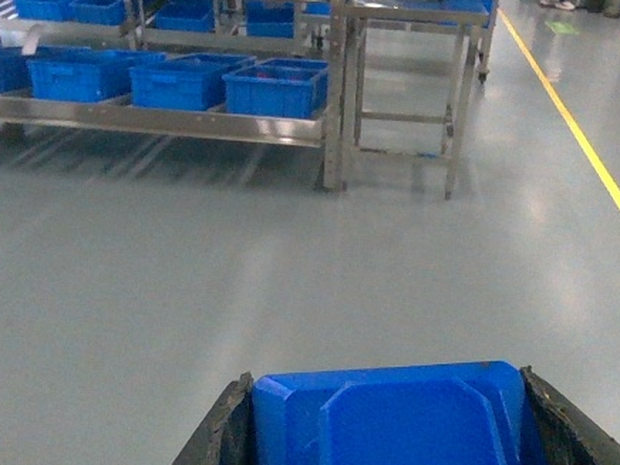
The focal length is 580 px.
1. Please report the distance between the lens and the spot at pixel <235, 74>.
237.5 cm.
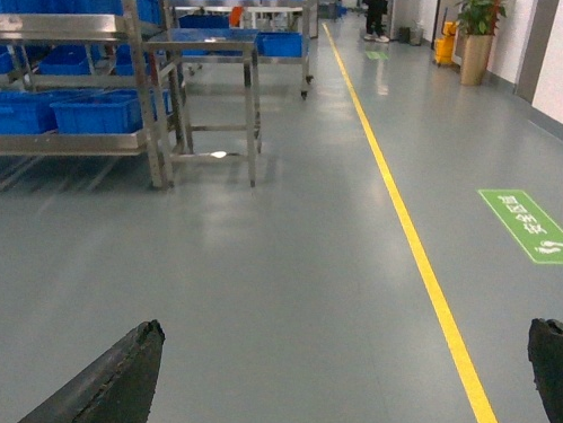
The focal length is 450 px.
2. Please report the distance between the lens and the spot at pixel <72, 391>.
7.5 cm.
